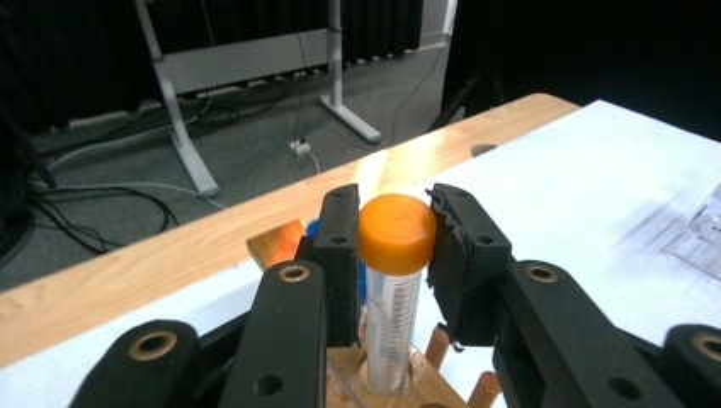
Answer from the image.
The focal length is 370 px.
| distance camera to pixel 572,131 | 49.9cm |
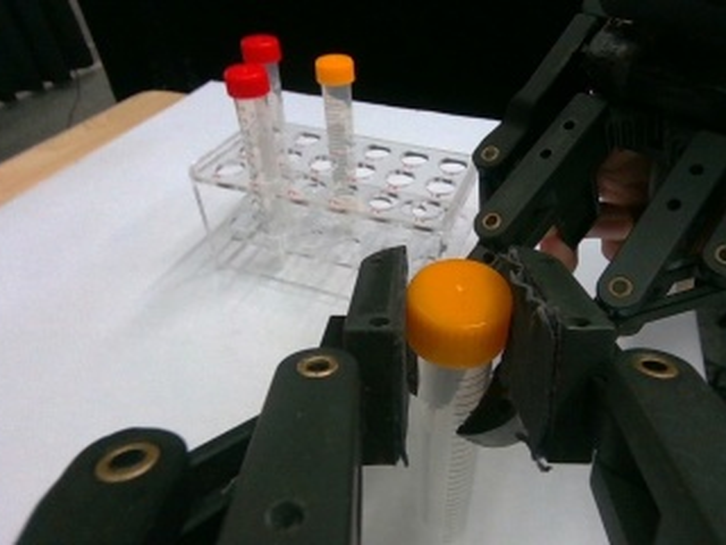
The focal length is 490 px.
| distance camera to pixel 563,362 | 7.0cm |
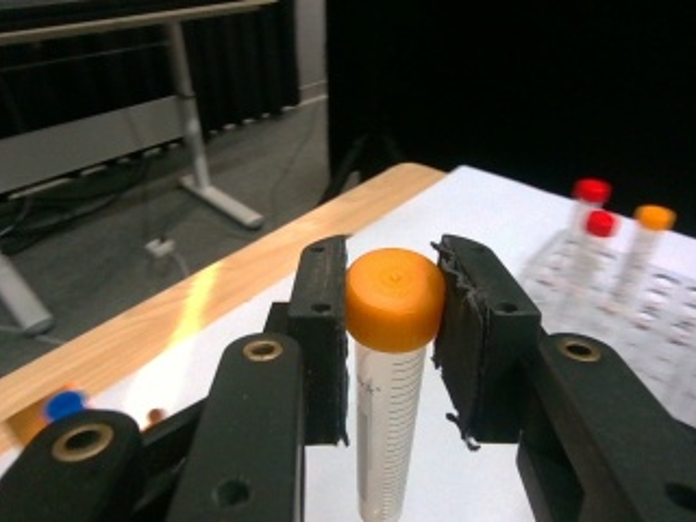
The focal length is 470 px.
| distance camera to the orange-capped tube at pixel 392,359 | 9.3cm |
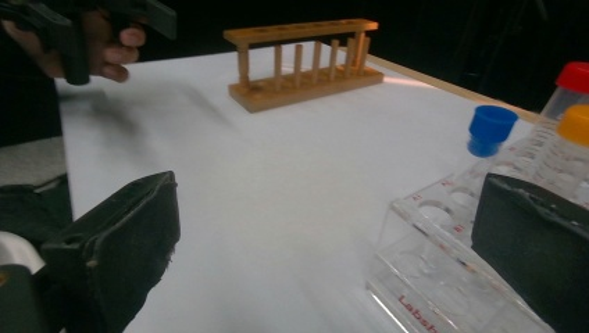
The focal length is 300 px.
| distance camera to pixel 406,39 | 147.5cm |
